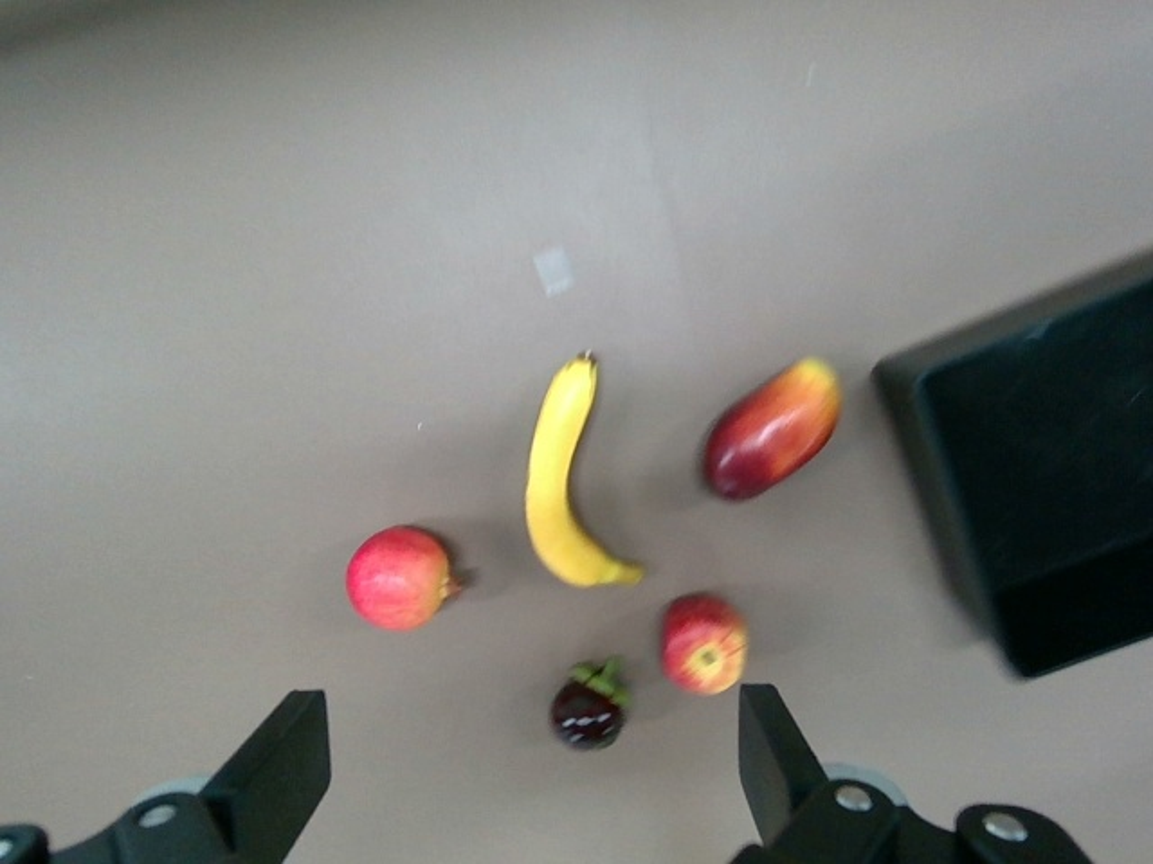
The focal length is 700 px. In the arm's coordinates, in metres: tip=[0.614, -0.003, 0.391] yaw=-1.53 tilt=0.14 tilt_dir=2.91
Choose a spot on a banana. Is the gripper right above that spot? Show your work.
Banana: pixel (562, 476)
Where the gripper would land: (586, 414)
Error right in the picture ≈ -0.018 m
Error up in the picture ≈ -0.047 m
Picture right, in the arm's axes = (cos(yaw), sin(yaw)) = (cos(-1.53), sin(-1.53)) = (0.041, -0.999)
Picture up, in the arm's axes = (-sin(yaw), cos(yaw)) = (0.999, 0.041)
Move = error right * picture right + error up * picture up = -0.018 * (0.041, -0.999) + (-0.047) * (0.999, 0.041) = (-0.048, 0.016) m
Goal = tip + move = (0.614, -0.003) + (-0.048, 0.016) = (0.566, 0.013) m
Length of the move = sqrt((-0.048)^2 + 0.016^2) = 0.051 m
Lined up (within 0.02 m)? 0.051 >= 0.02, so no
